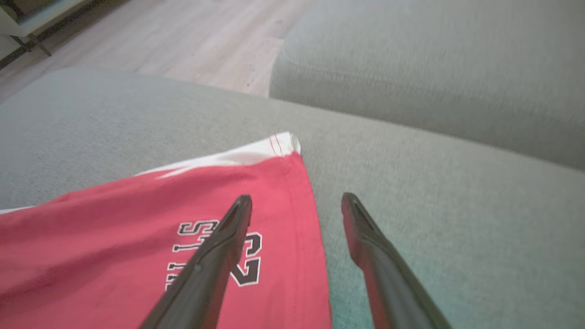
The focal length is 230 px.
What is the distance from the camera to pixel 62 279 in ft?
0.489

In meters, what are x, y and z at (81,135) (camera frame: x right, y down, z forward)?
(-0.275, -0.061, 0.283)

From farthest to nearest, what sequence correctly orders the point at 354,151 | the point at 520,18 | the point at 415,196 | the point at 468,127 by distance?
the point at 520,18
the point at 468,127
the point at 354,151
the point at 415,196

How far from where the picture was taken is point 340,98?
348 mm

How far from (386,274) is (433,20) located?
17.99 inches

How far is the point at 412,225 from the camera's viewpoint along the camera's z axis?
16.8cm

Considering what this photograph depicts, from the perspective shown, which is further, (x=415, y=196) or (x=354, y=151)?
(x=354, y=151)

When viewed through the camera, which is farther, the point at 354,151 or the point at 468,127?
the point at 468,127

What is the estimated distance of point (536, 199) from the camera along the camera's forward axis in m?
0.174

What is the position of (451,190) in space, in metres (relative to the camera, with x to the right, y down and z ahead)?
(0.132, 0.006, 0.185)

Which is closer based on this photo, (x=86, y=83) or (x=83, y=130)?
(x=83, y=130)

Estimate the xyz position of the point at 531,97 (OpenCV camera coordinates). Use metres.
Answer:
(0.297, -0.107, 0.265)

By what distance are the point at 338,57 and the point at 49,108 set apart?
0.480 metres

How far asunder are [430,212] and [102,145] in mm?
354

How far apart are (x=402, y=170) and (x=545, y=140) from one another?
22.0cm

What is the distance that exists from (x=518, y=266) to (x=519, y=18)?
0.434 m

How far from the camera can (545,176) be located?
0.614 ft

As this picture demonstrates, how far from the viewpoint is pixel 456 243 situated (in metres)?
0.157

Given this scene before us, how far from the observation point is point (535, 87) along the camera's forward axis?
0.268 m

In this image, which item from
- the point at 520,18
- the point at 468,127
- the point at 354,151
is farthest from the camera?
the point at 520,18

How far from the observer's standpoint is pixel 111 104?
0.324 meters

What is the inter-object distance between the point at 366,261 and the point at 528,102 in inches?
13.72

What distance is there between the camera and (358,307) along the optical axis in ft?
0.456
